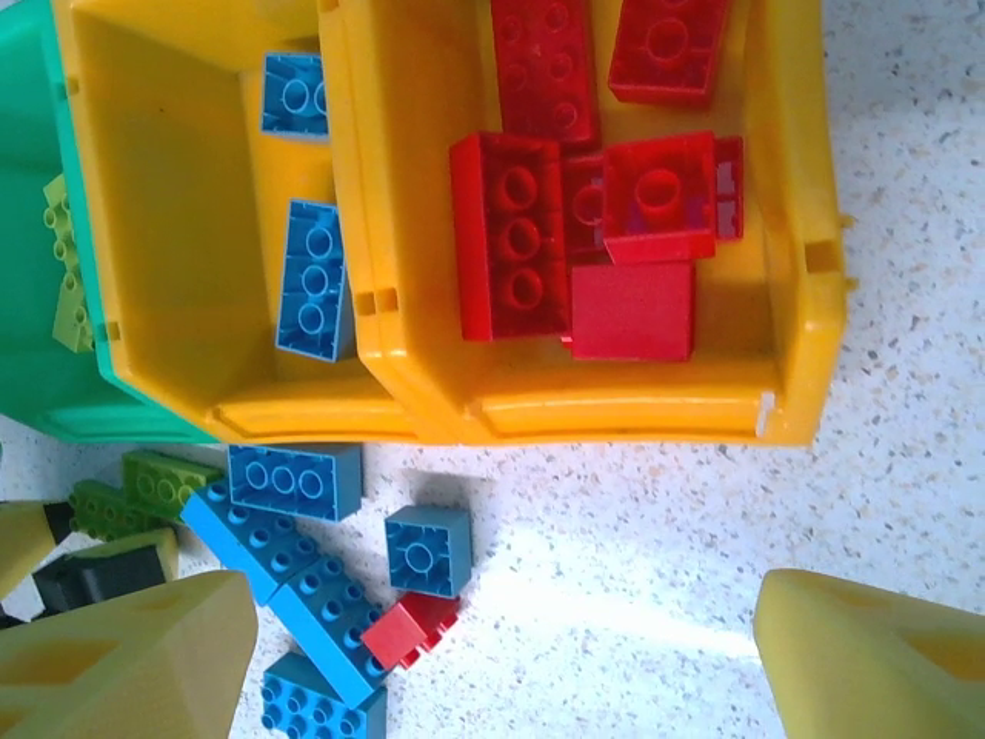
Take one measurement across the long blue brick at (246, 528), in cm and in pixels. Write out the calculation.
Real size ≈ 5.9 cm
Edges: (208, 486), (290, 577)
Apparent size = √((290 - 208)² + (577 - 486)²) = 122 px
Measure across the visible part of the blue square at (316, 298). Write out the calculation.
Real size ≈ 6.3 cm
Edges: (316, 203), (316, 356)
Apparent size = 356 - 203 = 153 px
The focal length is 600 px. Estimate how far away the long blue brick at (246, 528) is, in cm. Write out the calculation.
Depth = focal length × real size / apparent size = 600 × 5.9 / 122 = 29.0 cm
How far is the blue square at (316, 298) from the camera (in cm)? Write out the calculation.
Depth = focal length × real size / apparent size = 600 × 6.3 / 153 = 24.7 cm
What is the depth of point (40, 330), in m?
0.306
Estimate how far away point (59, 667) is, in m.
0.070
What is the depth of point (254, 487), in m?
0.288
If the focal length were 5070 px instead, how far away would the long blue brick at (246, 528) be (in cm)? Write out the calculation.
Depth = focal length × real size / apparent size = 5070 × 5.9 / 122 = 245.2 cm
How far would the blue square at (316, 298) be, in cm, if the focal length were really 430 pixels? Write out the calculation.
Depth = focal length × real size / apparent size = 430 × 6.3 / 153 = 17.7 cm
